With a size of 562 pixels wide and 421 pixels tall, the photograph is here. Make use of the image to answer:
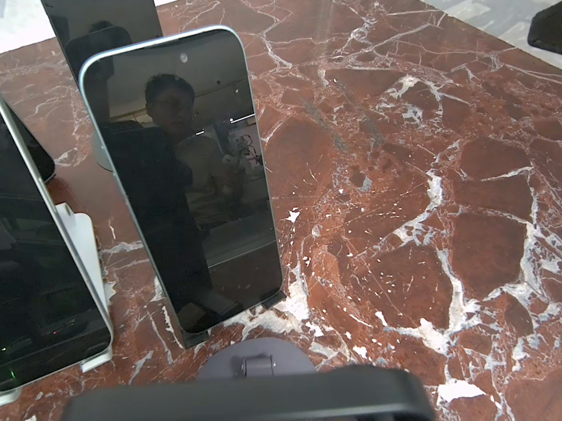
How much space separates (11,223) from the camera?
0.140 meters

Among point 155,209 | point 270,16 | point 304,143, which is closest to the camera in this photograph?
point 155,209

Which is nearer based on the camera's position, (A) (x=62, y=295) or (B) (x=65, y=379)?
(A) (x=62, y=295)

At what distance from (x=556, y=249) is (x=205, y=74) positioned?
298 millimetres

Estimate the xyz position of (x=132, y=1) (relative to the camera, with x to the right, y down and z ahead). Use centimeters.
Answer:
(-10.6, -13.8, 22.9)

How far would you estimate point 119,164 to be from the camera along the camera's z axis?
136 millimetres

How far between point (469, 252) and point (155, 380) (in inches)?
9.76

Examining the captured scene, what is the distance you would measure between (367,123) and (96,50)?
25.5 cm

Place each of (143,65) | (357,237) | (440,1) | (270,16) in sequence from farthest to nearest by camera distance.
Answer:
(440,1), (270,16), (357,237), (143,65)

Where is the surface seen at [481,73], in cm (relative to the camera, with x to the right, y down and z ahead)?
(23.7, -15.2, 42.2)

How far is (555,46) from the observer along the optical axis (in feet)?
0.665

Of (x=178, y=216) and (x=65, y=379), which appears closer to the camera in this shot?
(x=178, y=216)

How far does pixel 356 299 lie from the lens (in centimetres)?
23.6

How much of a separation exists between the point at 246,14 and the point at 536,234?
1.402 feet

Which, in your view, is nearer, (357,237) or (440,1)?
(357,237)

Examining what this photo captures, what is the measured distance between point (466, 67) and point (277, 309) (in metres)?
0.379

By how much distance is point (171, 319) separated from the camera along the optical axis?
0.215 metres

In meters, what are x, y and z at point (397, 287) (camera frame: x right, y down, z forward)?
(0.084, 0.054, 0.244)

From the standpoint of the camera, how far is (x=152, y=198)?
0.148m

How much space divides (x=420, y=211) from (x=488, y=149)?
115 millimetres

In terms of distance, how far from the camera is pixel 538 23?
0.207 meters

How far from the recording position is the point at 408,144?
33.8 centimetres

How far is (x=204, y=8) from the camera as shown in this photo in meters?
0.480
